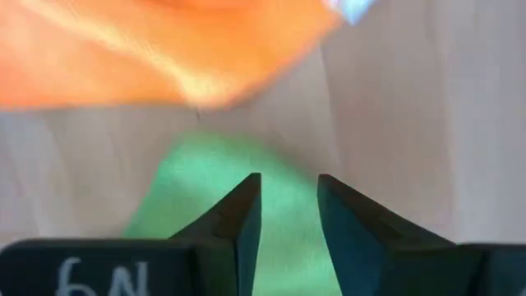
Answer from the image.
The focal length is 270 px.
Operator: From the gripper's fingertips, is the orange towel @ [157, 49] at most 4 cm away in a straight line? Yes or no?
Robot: No
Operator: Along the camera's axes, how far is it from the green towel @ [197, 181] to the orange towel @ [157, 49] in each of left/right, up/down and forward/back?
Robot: 1.4 cm left, 7.0 cm up and 2.6 cm back
